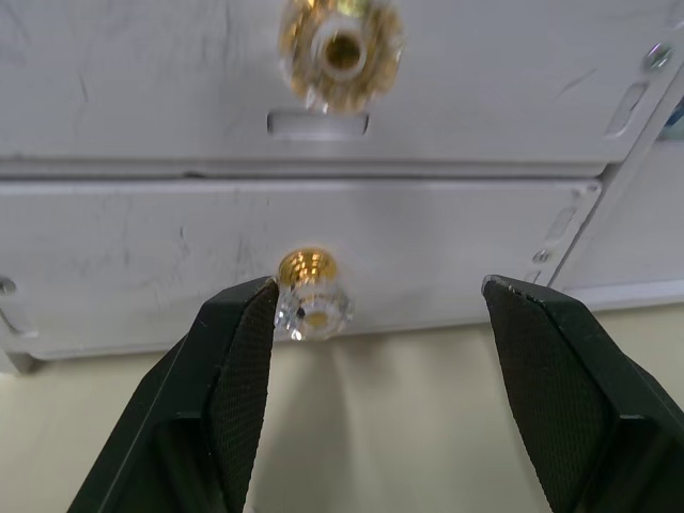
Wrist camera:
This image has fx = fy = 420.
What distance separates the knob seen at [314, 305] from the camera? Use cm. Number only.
10
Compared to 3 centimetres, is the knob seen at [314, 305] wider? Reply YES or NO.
NO.
